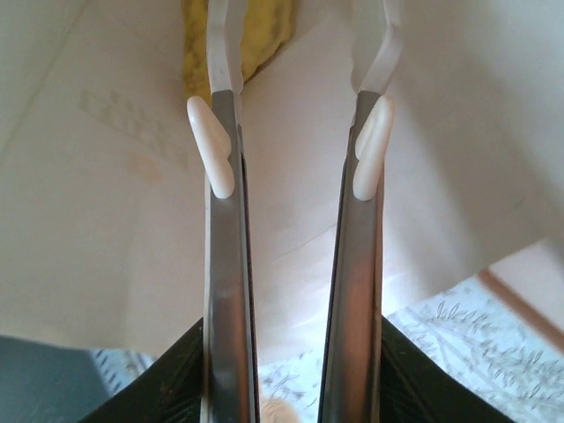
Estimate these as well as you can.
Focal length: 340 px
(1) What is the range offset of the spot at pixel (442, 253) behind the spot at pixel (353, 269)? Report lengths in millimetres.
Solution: 132
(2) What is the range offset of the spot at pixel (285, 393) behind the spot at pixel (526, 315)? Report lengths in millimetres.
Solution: 76
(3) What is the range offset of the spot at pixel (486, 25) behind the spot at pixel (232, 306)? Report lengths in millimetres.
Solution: 130
